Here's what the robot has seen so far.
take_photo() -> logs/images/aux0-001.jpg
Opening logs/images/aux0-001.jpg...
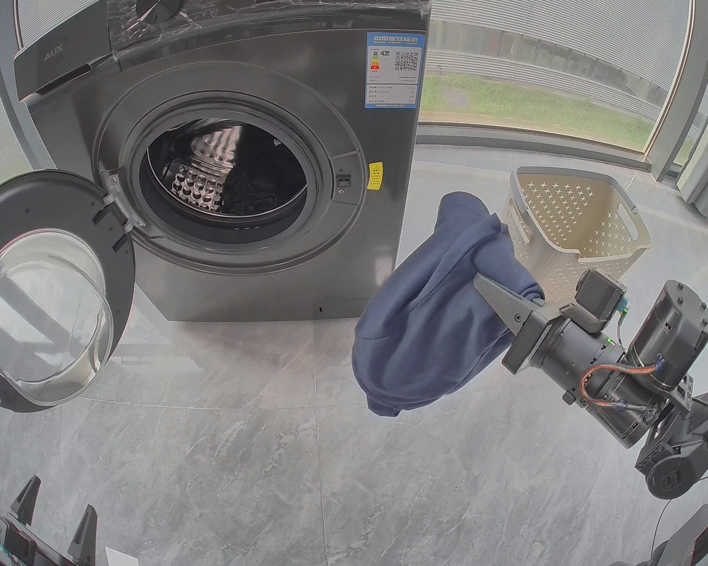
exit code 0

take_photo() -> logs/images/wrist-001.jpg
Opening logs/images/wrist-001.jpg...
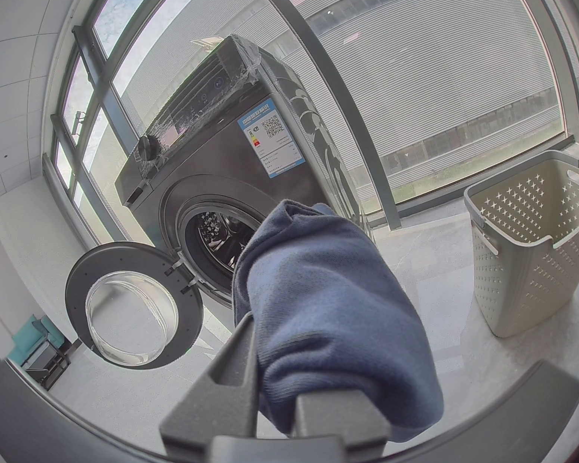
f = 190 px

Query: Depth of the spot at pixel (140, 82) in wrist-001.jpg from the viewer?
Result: 0.944 meters
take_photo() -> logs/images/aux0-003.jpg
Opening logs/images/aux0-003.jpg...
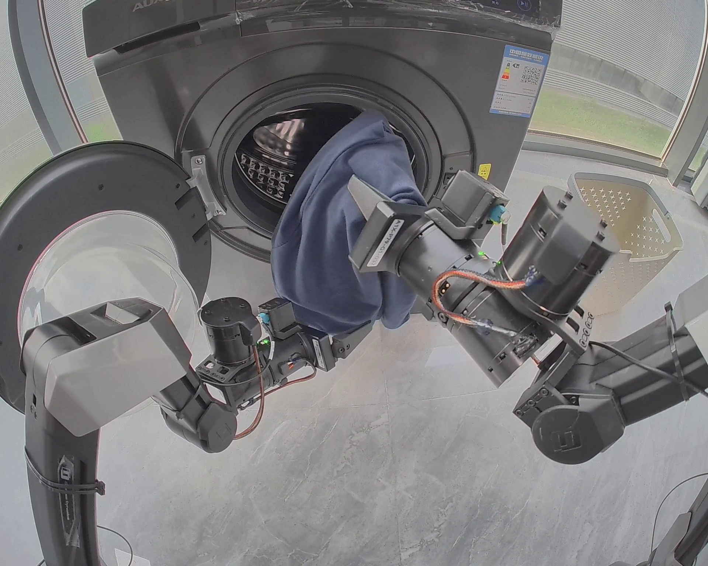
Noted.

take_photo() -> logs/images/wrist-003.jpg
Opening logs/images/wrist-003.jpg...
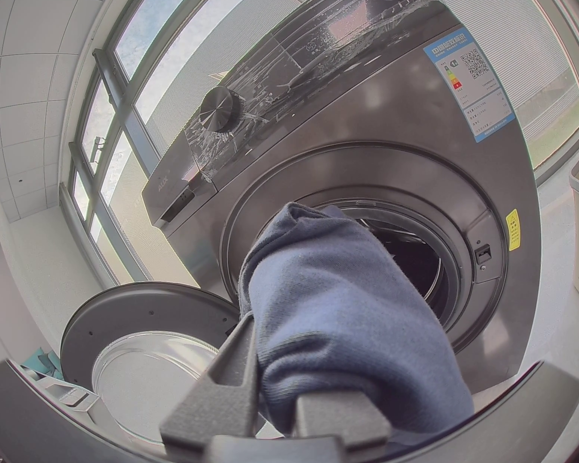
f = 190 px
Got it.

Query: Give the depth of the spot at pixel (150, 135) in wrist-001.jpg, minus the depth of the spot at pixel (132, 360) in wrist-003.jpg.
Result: 0.095 meters
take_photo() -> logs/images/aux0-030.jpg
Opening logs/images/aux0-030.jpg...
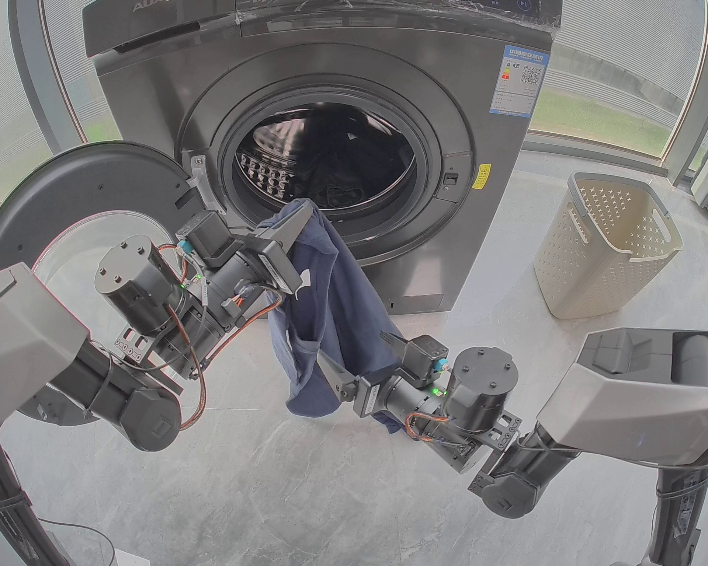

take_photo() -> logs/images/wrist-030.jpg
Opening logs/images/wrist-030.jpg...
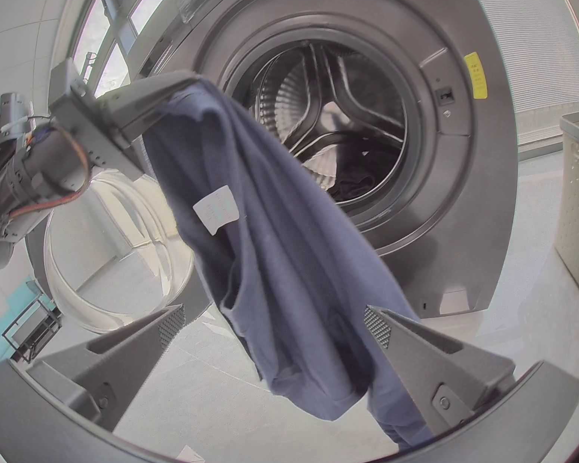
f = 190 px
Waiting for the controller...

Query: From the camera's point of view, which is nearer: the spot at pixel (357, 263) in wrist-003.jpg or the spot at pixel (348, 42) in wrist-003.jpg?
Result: the spot at pixel (357, 263) in wrist-003.jpg
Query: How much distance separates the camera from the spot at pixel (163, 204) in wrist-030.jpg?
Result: 0.286 meters
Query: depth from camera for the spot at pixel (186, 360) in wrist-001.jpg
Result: 0.836 meters
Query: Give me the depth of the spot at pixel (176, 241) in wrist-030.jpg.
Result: 0.301 meters
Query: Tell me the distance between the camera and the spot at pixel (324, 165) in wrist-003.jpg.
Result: 0.213 meters
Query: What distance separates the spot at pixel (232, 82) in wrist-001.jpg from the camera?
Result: 0.225 meters
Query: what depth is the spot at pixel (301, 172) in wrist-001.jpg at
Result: 0.293 meters
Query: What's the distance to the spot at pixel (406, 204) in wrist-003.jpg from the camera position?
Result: 0.206 meters
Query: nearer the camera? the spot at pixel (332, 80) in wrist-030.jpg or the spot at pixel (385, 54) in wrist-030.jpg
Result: the spot at pixel (385, 54) in wrist-030.jpg
